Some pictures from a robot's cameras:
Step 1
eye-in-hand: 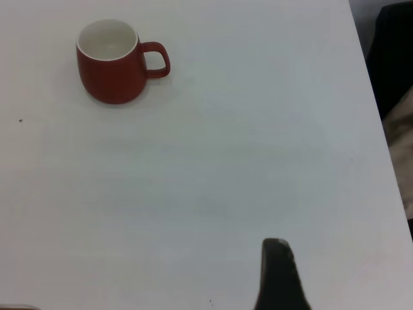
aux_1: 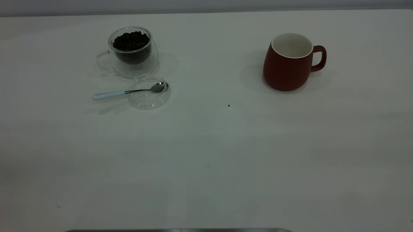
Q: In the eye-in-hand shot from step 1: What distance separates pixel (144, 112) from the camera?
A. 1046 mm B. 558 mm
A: B. 558 mm
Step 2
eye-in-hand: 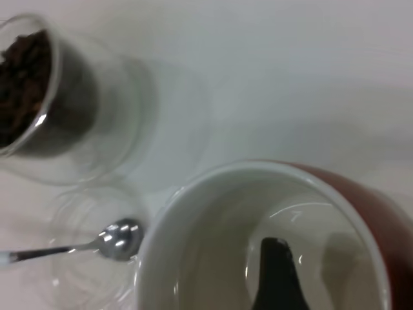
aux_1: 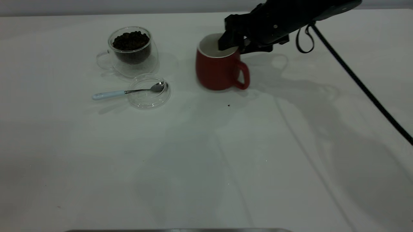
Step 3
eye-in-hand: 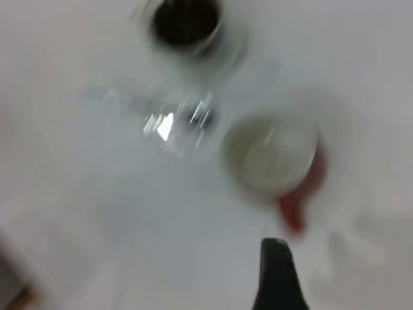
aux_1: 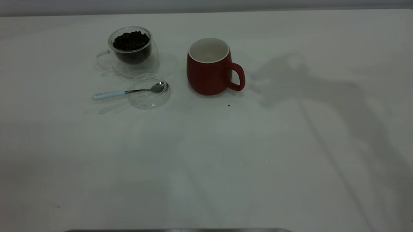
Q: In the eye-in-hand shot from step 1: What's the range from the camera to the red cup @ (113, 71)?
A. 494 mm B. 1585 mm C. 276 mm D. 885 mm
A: A. 494 mm
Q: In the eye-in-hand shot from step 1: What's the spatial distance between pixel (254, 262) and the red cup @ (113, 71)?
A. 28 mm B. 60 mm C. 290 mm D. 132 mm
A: C. 290 mm
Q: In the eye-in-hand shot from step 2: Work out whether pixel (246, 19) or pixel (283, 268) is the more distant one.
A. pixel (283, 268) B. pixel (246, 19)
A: B. pixel (246, 19)
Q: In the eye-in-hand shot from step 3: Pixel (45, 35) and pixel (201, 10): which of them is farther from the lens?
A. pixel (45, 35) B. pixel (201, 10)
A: A. pixel (45, 35)
